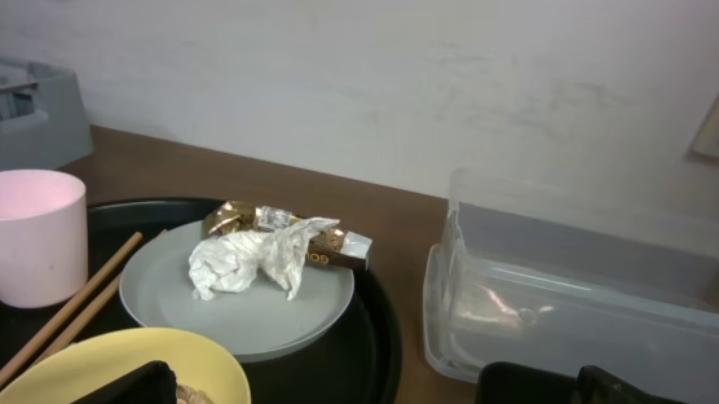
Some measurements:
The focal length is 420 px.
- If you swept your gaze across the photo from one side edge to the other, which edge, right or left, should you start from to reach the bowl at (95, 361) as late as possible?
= right
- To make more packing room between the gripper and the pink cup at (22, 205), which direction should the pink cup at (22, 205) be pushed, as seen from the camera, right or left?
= left
